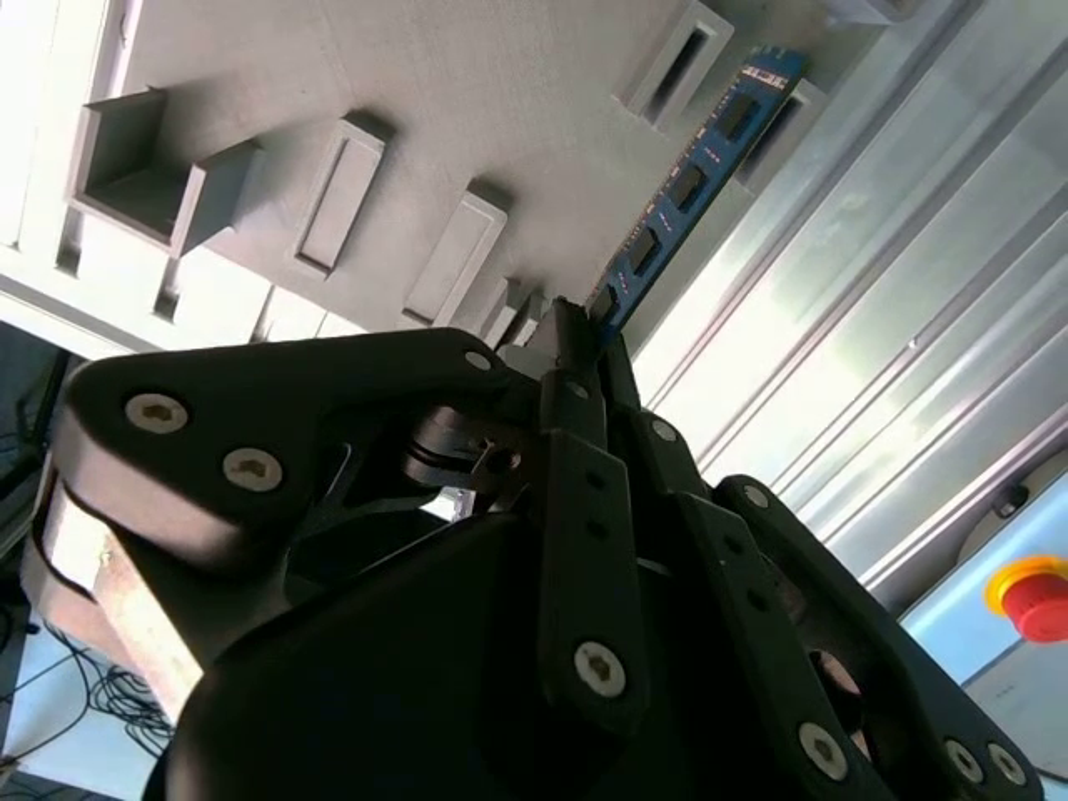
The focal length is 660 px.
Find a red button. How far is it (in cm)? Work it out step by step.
Position in the image: (1037, 601)
Opposite edges: (1035, 574), (1035, 641)
Size in the image = 641 - 574 = 67 px
Physical size ~ 2.8 cm
Distance from the camera = focal length * physical size / size in the image = 660 * 2.8 / 67 = 27.6 cm
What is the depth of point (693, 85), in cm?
20.2
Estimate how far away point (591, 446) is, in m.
0.10
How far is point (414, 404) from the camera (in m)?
0.10
